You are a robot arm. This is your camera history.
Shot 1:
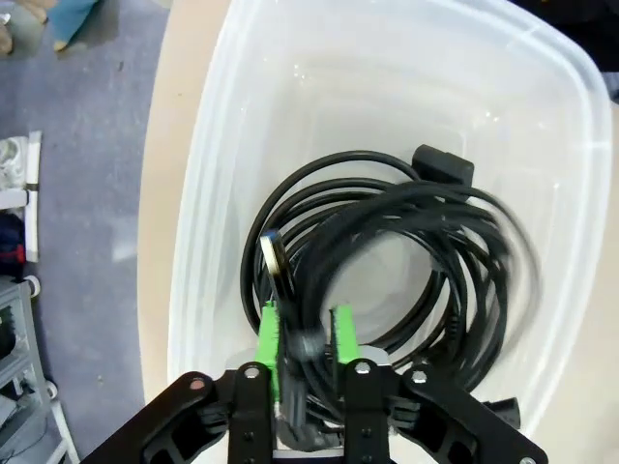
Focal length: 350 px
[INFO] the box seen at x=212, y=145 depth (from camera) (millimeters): 134
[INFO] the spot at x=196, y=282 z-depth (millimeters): 145
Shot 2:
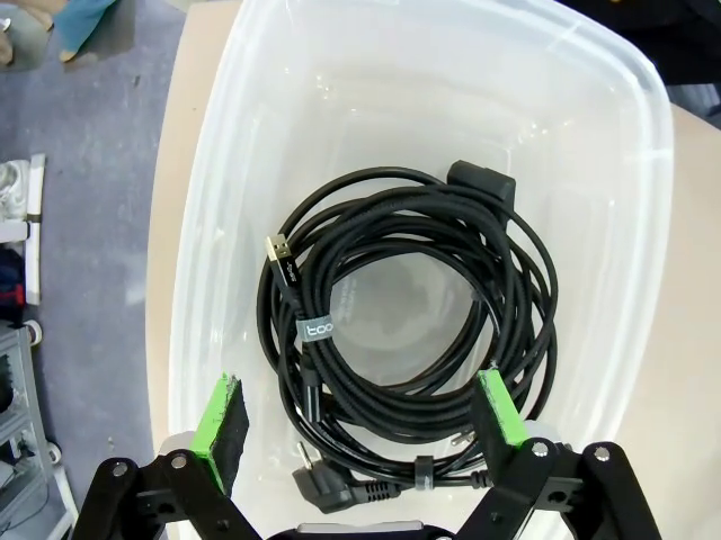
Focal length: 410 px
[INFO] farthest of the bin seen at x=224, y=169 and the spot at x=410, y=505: spot at x=410, y=505
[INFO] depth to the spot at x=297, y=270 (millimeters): 212
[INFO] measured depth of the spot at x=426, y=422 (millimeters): 214
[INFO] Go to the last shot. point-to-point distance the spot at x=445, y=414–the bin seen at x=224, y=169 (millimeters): 168
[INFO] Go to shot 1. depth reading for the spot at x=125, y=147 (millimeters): 1066
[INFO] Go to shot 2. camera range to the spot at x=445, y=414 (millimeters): 215
